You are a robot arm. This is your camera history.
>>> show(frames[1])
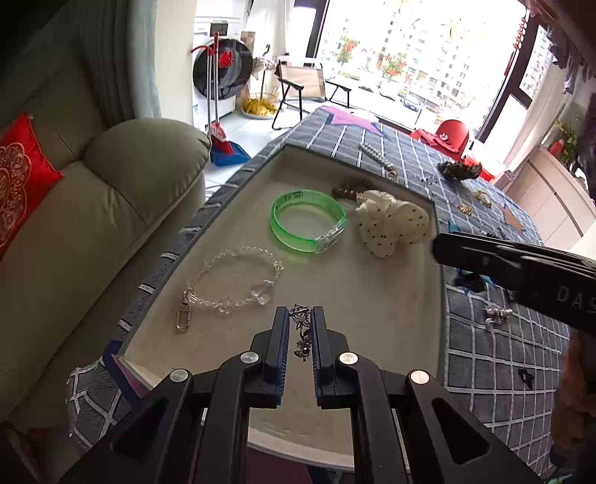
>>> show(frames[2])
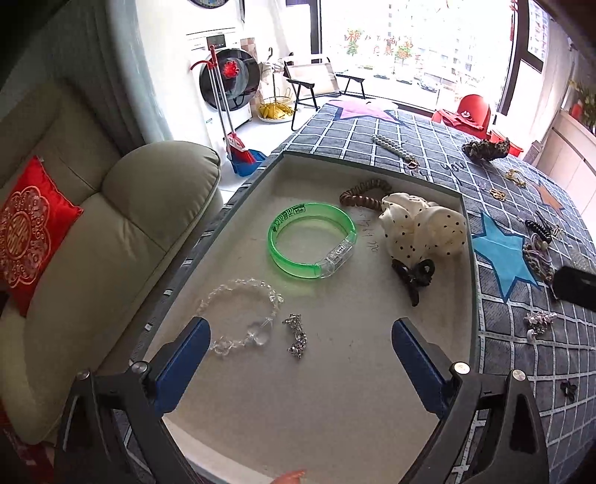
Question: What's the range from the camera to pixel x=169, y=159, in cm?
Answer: 42.5cm

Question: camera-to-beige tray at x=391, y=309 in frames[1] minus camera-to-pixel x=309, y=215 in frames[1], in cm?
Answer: -5.0cm

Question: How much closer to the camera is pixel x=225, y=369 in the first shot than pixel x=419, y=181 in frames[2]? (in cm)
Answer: 14.1cm

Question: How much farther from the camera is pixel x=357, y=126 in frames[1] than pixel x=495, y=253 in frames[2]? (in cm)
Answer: 27.4cm

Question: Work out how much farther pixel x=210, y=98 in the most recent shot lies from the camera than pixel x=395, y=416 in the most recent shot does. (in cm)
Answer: 106.8cm

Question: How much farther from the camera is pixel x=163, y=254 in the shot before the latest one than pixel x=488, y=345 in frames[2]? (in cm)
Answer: 5.6cm

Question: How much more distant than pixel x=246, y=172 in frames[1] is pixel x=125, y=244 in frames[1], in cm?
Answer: 6.1cm

